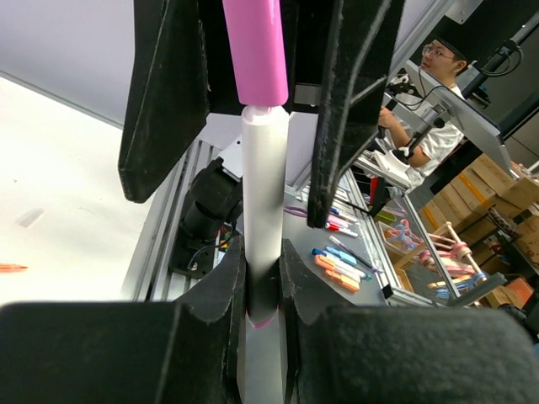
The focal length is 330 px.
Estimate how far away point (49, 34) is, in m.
0.645
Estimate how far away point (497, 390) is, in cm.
2.9
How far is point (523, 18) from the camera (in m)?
0.707
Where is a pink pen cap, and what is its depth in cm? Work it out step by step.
Position in the image: (253, 20)
Edges: (231, 55), (283, 49)
Size in the image = √((283 - 231)² + (55 - 49)²) = 52 px
True size ≈ 1.2 cm
Distance from the camera = focal length · true size / size in the image = 330 · 1.2 / 52 = 7.6 cm
